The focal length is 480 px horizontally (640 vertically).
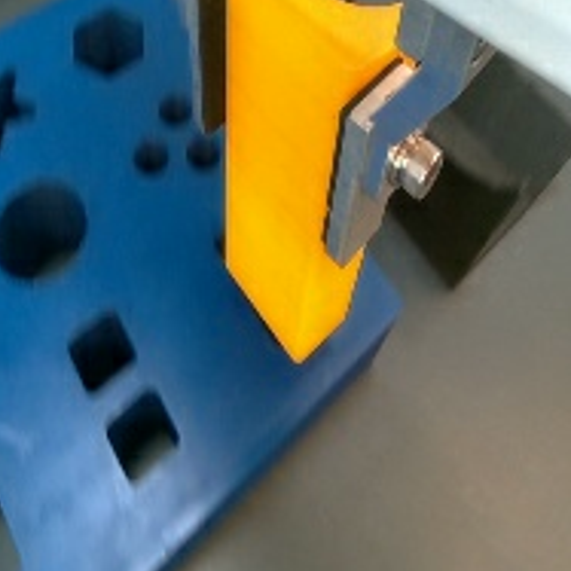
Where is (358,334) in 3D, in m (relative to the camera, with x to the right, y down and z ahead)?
(0.032, 0.016, 0.215)

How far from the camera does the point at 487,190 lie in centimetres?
23.8

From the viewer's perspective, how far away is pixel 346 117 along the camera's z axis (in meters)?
0.115

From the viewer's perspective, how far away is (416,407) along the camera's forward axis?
0.852ft

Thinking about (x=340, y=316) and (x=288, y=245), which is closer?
(x=288, y=245)

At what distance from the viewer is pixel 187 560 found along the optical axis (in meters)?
0.217

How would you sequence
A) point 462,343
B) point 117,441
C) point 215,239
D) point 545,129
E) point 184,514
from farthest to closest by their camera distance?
point 545,129, point 462,343, point 215,239, point 117,441, point 184,514

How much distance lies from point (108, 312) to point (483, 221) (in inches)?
7.30

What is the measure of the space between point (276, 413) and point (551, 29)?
152mm

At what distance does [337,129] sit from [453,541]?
18.3 cm

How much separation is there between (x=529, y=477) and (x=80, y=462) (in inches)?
8.55

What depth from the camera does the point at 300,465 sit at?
0.240 meters

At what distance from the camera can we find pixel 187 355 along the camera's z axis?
7.89 inches

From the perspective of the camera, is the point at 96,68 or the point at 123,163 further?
the point at 96,68

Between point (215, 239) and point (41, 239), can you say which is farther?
point (41, 239)

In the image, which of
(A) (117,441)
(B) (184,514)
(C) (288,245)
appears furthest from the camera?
(A) (117,441)

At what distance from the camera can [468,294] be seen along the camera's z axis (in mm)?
289

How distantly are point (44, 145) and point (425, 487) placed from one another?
0.229 m

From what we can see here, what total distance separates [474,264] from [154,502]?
0.635 ft

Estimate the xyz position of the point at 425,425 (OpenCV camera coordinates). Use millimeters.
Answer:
(73, 55, 257)

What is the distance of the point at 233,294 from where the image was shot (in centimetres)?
21.3

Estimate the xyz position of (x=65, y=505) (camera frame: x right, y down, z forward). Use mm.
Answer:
(-82, 61, 173)

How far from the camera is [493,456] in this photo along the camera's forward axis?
0.255 metres
